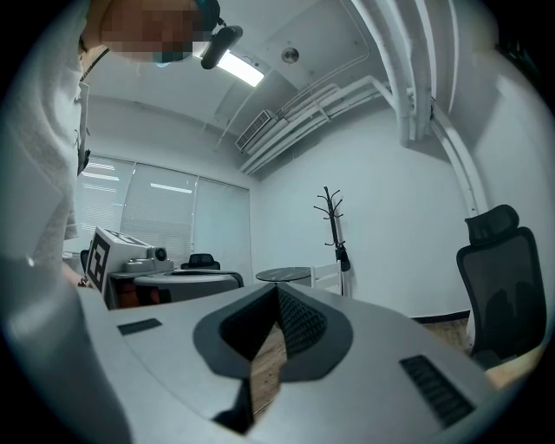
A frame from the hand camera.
* **the spot at 344,172 vs the spot at 204,136 farther:** the spot at 204,136
* **the spot at 204,136 ↔ the spot at 164,199 distance:** 152 centimetres
* **the spot at 212,242 camera range:** 204 centimetres
* **the spot at 164,199 depth value:** 158 centimetres
* **the spot at 199,208 vs the spot at 260,178 closest:** the spot at 199,208
* **estimated 3D distance, the spot at 260,178 to the spot at 344,172:** 192 centimetres
* **the spot at 168,179 z distance from camera:** 166 centimetres
* **point-to-point distance the spot at 212,242–the spot at 168,179:** 125 centimetres
